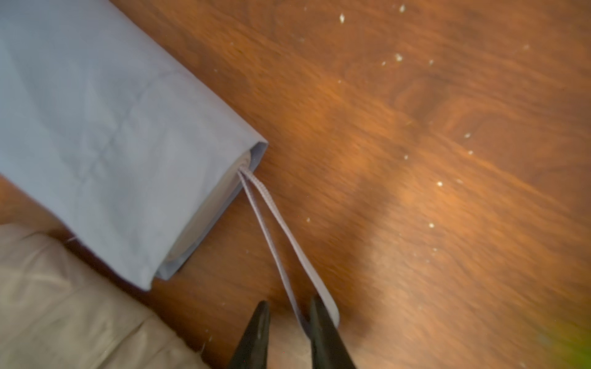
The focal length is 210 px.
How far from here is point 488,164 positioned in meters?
0.084

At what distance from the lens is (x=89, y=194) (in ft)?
0.232

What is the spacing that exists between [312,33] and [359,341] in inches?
5.02

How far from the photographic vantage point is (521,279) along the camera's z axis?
0.085m

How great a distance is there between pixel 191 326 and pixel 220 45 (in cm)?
12.3

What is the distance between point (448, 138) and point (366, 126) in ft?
0.109

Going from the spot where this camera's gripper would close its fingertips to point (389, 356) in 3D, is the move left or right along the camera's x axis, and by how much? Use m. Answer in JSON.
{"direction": "right", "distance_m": 0.044}

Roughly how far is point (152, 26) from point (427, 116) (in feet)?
0.412

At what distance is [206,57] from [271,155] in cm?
5.0

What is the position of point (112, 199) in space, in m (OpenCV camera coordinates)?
(-0.061, 0.003, 0.070)

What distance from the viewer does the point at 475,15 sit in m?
0.081

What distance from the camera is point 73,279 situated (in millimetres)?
87

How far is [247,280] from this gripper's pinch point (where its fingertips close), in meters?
0.023

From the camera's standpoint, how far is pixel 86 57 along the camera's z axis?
0.232 ft

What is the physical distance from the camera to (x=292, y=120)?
90mm

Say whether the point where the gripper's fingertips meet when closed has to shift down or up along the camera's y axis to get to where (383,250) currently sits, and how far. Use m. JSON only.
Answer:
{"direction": "up", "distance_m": 0.026}

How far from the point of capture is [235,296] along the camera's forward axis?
0.317 feet

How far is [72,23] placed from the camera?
0.073m

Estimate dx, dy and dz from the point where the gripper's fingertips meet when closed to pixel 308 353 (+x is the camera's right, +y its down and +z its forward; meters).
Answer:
(0.008, 0.021, 0.001)

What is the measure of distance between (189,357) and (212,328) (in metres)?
0.014

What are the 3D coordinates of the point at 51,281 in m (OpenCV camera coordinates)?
(-0.097, 0.035, 0.083)

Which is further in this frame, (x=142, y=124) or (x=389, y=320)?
(x=389, y=320)

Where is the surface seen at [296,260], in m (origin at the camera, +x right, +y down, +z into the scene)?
(0.003, 0.029, 0.092)
